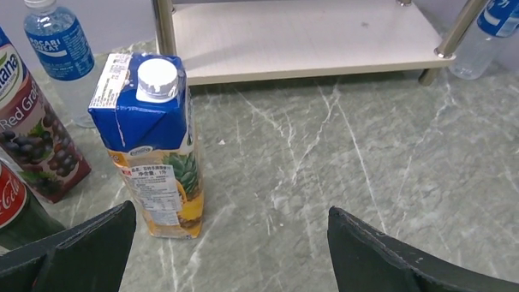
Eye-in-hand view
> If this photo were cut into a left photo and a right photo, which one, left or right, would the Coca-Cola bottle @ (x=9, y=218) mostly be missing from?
Right.
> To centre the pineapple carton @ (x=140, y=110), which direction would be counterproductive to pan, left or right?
Right.
